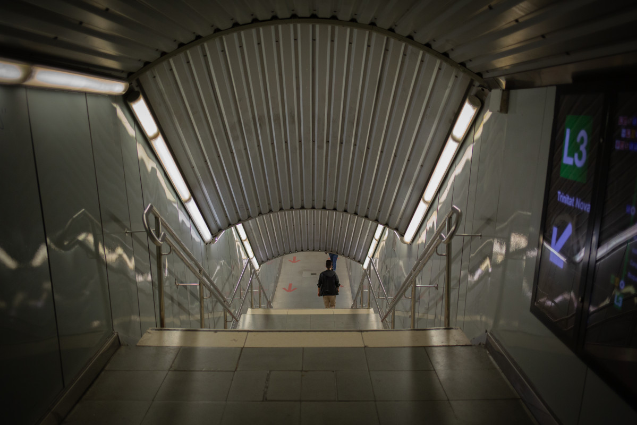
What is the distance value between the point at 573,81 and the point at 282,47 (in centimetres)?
280

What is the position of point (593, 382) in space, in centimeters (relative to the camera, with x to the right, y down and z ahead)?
(108, 67, 182)

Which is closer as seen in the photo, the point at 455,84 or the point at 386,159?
the point at 455,84

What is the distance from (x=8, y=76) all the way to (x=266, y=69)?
2.81 metres

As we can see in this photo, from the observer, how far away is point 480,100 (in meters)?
3.76

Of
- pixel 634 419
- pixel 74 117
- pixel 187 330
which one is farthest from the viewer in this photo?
pixel 187 330

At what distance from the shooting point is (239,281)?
8062 millimetres

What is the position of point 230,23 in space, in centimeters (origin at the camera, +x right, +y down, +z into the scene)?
(-69, -149, 364)

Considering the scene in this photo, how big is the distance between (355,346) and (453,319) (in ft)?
4.81

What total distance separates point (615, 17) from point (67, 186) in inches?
104

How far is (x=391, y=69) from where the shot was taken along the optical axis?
4414mm

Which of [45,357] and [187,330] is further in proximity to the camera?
[187,330]

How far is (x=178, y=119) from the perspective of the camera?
4.81 m

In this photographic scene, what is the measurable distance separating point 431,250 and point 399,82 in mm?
1783

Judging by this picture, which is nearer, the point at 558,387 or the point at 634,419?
the point at 634,419

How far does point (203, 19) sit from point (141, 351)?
236 cm

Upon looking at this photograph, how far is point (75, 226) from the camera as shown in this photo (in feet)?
8.51

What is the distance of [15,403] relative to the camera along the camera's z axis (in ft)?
6.46

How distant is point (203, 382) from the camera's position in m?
2.76

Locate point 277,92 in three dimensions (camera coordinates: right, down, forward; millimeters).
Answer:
(-430, -1266, 4883)

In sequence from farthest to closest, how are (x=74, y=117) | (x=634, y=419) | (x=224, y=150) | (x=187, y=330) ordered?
(x=224, y=150), (x=187, y=330), (x=74, y=117), (x=634, y=419)

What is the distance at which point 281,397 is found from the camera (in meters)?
2.59

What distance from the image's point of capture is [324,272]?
8.84 meters
